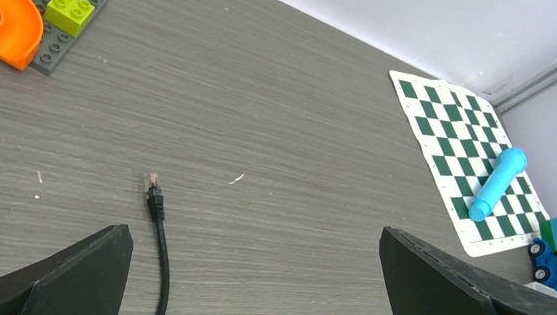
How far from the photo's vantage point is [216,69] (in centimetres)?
51.0

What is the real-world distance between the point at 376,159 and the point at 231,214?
0.880ft

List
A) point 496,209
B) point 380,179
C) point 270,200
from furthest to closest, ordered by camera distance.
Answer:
point 496,209 > point 380,179 > point 270,200

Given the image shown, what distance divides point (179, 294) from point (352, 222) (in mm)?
242

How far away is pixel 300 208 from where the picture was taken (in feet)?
1.577

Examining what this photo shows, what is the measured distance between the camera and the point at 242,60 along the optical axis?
1.791ft

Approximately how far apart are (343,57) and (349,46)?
0.127 feet

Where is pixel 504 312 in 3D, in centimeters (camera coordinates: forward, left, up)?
(7.6, -4.0, -2.7)

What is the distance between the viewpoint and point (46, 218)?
321 millimetres

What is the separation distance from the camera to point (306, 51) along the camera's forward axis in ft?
2.100

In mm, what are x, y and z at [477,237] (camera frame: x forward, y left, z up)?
(665, -304, -123)

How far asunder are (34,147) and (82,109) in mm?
59

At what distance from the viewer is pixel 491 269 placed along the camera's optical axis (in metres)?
0.648

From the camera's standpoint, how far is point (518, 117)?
0.972 metres

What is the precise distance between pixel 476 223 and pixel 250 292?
44.6 cm

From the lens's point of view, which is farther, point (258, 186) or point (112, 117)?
point (258, 186)

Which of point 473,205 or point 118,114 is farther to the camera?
point 473,205

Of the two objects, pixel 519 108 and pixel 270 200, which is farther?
pixel 519 108

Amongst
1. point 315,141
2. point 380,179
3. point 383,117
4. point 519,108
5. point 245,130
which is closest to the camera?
point 245,130

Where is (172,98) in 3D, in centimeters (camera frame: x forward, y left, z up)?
(45.0, 11.1, 6.1)

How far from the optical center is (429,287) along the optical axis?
0.106 metres

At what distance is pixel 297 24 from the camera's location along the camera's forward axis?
0.662 m

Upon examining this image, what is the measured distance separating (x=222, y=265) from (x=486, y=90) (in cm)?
79.6
